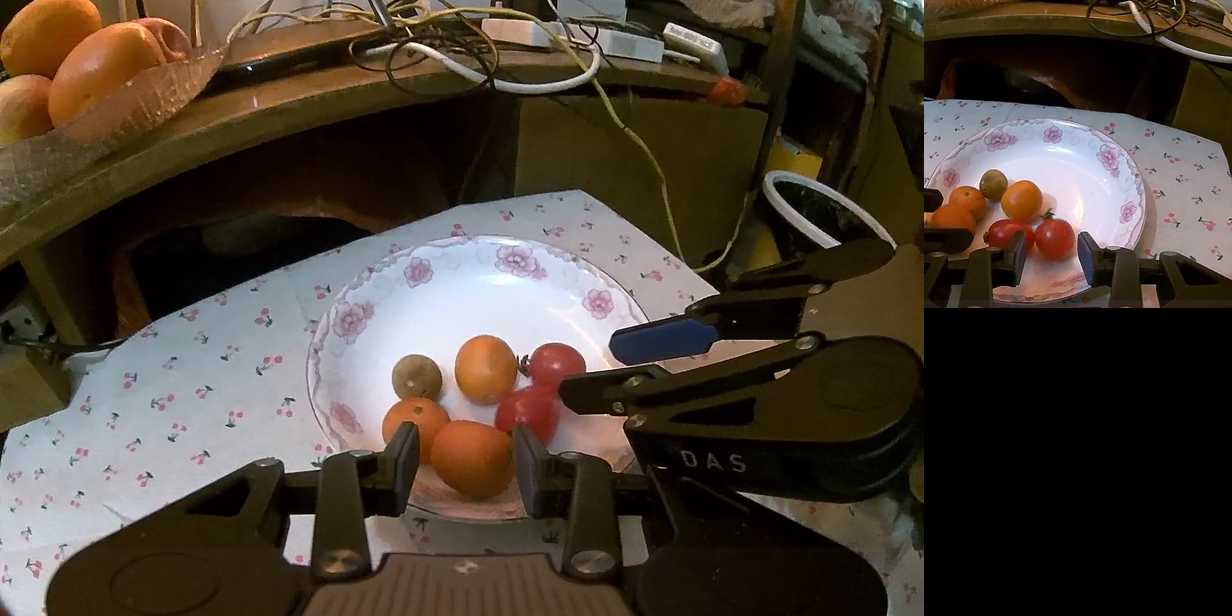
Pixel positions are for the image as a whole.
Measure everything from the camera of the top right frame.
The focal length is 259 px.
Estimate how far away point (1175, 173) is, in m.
0.246
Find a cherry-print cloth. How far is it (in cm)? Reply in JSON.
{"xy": [1183, 174], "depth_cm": 24.4}
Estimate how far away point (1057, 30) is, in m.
0.249
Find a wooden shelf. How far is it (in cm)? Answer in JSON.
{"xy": [1016, 21], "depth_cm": 25.1}
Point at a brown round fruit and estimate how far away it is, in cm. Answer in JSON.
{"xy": [993, 184], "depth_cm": 21.3}
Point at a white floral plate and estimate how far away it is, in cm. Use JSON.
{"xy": [1085, 153], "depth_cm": 24.5}
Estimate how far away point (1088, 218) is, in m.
0.207
